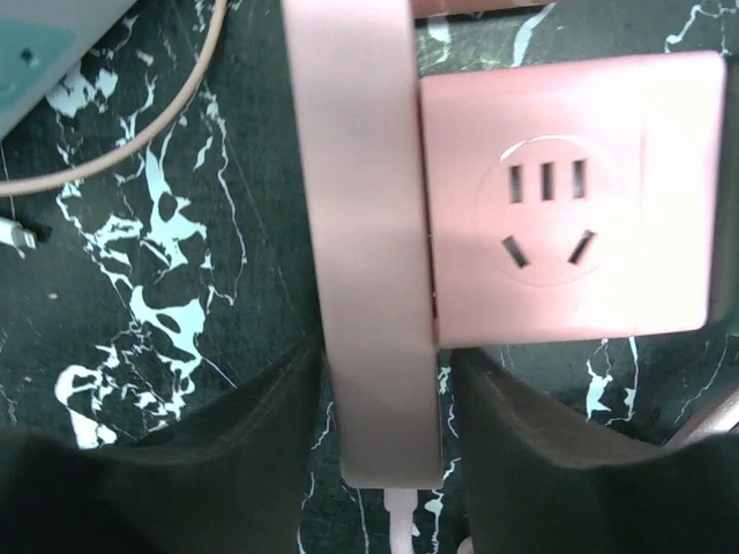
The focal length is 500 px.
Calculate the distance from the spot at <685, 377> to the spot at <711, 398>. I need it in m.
About 0.014 meters.
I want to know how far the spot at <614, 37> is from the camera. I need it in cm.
Its depth is about 14.4 centimeters.
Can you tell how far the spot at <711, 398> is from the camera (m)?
That's 0.176 meters.
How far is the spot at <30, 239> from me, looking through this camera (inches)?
That's 6.9 inches.
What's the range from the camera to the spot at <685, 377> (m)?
Somewhere near 0.175 meters.
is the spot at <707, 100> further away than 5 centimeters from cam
Yes
